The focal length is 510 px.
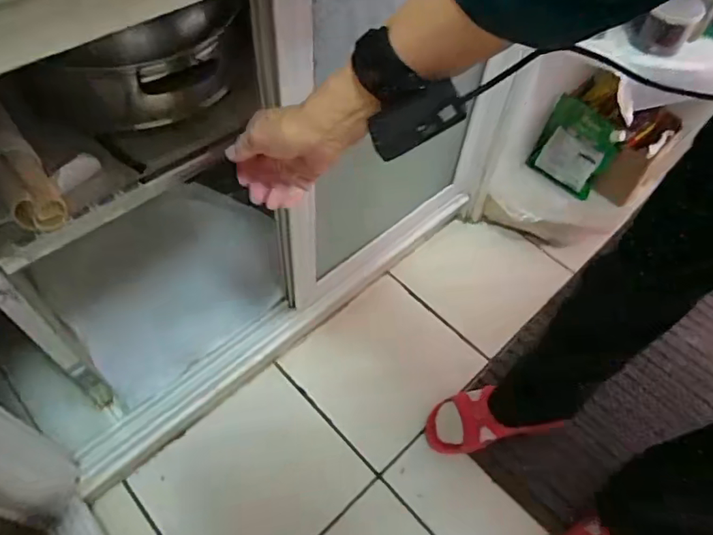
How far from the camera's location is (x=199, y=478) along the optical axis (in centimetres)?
85.2

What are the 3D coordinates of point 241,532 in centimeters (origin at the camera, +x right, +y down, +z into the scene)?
(-18.1, 41.9, 80.8)

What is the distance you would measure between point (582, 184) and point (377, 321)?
543mm

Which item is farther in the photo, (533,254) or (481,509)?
(533,254)

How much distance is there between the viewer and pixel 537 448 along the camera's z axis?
0.88 meters

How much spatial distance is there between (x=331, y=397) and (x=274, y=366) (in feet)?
0.39

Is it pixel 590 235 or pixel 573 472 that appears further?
pixel 590 235

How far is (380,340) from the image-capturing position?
1000mm

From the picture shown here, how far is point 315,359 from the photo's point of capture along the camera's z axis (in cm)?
96.6

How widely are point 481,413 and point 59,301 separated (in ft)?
2.35

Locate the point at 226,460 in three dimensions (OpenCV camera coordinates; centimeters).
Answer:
(-22.0, 32.7, 86.8)

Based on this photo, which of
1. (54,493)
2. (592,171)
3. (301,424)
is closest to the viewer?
(54,493)

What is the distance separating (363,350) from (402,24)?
707 millimetres

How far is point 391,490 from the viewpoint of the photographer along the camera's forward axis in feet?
2.77

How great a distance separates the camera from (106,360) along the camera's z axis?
2.665ft

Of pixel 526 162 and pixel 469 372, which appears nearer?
pixel 469 372

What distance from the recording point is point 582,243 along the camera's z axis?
1.15m

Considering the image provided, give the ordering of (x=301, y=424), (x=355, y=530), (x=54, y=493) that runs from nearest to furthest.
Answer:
1. (x=54, y=493)
2. (x=355, y=530)
3. (x=301, y=424)

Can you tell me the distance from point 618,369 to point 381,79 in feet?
2.62

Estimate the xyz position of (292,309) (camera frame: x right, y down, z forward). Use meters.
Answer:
(-0.113, 0.075, 0.903)

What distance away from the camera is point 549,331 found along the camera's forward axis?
999 millimetres

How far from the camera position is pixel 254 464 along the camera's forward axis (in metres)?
0.87

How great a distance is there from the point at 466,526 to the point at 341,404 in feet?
0.96
